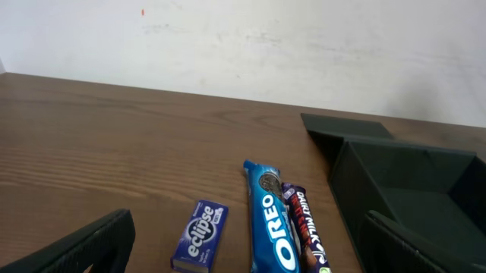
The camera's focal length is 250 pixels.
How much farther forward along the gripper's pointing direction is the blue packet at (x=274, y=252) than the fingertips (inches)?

3.5 inches.

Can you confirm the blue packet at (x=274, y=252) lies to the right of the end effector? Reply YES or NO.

YES.

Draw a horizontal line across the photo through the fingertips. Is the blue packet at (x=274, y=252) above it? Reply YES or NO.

NO.

